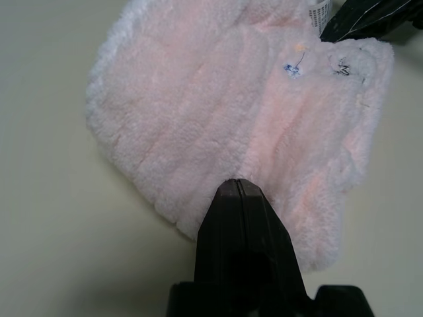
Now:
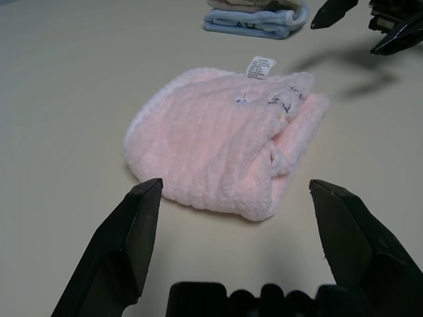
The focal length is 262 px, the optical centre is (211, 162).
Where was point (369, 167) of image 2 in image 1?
out of view
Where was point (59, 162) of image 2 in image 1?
out of view
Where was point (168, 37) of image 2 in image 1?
out of view
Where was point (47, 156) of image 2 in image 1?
out of view
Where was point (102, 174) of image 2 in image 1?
[48, 165]
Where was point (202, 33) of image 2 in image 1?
out of view
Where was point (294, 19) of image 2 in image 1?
out of view
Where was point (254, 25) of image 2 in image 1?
out of view
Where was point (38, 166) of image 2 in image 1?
out of view
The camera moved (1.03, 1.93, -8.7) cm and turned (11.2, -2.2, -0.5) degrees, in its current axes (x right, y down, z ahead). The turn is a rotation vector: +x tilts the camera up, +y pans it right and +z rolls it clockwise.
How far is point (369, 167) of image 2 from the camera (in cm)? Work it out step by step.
Same point in image 1: out of view, so can't triangulate
Depth ≈ 21.9 cm
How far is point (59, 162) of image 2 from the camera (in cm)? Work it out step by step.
Same point in image 1: out of view, so can't triangulate
Depth ≈ 25.3 cm
